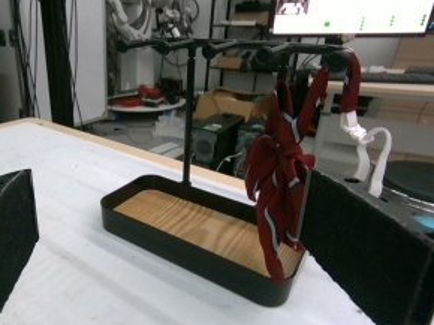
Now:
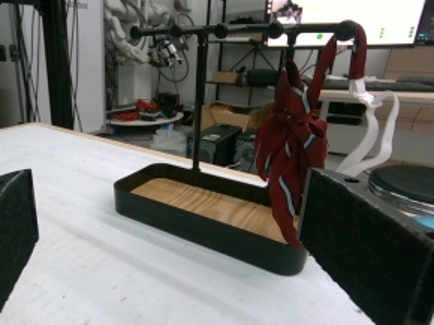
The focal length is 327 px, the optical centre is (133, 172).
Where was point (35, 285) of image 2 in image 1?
[14, 314]
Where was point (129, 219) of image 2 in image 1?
[115, 237]
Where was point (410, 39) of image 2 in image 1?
[422, 28]
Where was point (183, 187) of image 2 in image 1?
[173, 201]
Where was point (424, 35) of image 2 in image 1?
out of view
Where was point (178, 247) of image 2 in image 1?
[163, 271]
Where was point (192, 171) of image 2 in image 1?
[182, 185]
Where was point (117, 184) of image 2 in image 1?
[103, 201]
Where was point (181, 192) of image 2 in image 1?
[171, 207]
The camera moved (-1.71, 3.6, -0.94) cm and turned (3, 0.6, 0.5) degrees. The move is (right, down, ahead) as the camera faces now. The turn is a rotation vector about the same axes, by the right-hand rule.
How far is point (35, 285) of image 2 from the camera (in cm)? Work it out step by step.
Same point in image 1: (14, 314)
Lens distortion: small
Corrected for the turn = (14, 314) rotated by (-3, -0.6, -0.5) degrees = (8, 337)
Disparity in y = 337 - 285 = 52 px
Pixels from centre = 337 - 172 = 165 px
Depth = (focal length * move down - pixels from centre * move ahead) / disparity = (327 * 3.6 - 165 * (-0.94)) / 52 = (1177.2 - (-155.1)) / 52 = 1332.3 / 52 = 25.6 cm
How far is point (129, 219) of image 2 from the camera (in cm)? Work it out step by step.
Same point in image 1: (115, 237)
Lens distortion: small
Corrected for the turn = (115, 237) rotated by (-3, -0.6, -0.5) degrees = (112, 255)
Disparity in y = 255 - 219 = 36 px
Pixels from centre = 255 - 172 = 83 px
Depth = (focal length * move down - pixels from centre * move ahead) / disparity = (327 * 3.6 - 83 * (-0.94)) / 36 = (1177.2 - (-78.02)) / 36 = 1255.22 / 36 = 34.9 cm
